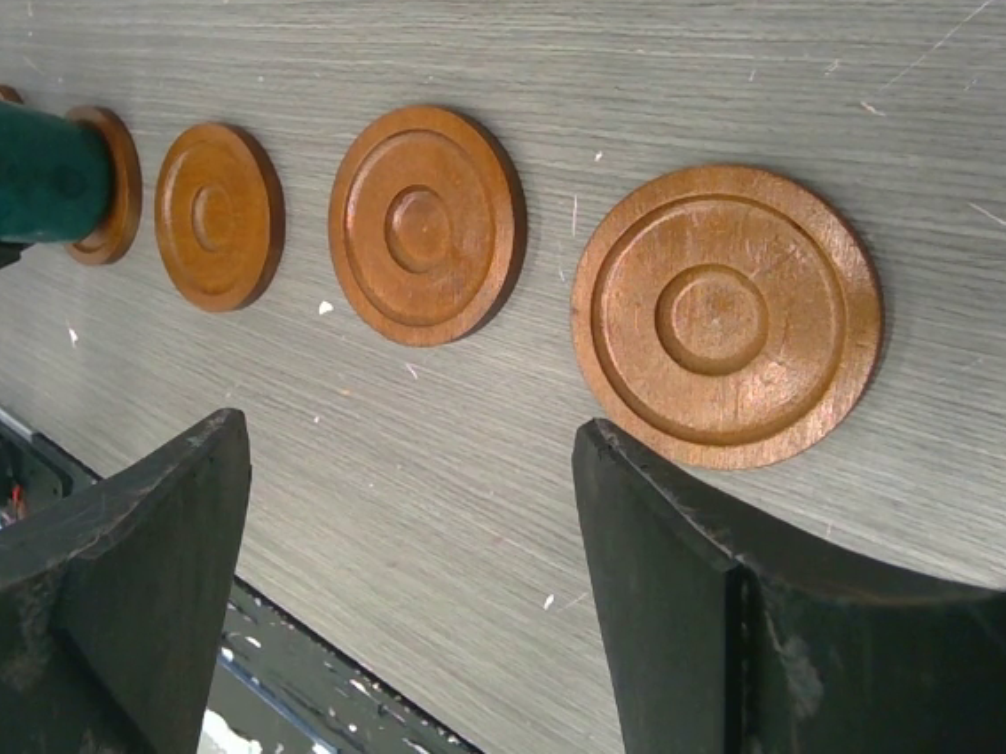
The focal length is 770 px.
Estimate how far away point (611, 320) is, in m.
0.300
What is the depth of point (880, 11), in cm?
23.9
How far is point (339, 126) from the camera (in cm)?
38.9
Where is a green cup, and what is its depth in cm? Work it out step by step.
Position in the image: (13, 167)
Endpoints: (2, 240), (28, 109)
Size in pixels = sqrt((28 - 2)^2 + (240 - 109)^2) = 134 px
Actual size ≈ 8.2 cm
Depth = focal length * actual size / size in pixels = 770 * 8.2 / 134 = 47.1 cm
